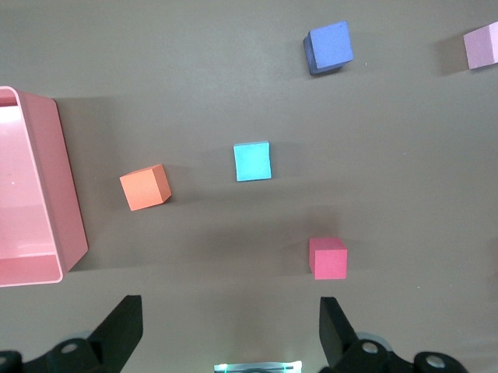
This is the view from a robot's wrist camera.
So how far is the orange cube at (x=145, y=186) from the blue block at (x=327, y=43)? Give it in cm.
37.6 cm.
The orange cube at (x=145, y=186) — depth? Give it in cm.
51.5 cm.
Check whether the width of the orange cube at (x=145, y=186) is under 6 cm.
No.
Let's figure out how wide the blue block at (x=327, y=43) is. Give it in cm.
7.1 cm.
How much distance separates the camera from the blue block at (x=327, y=43)? Give it in cm.
46.5 cm.
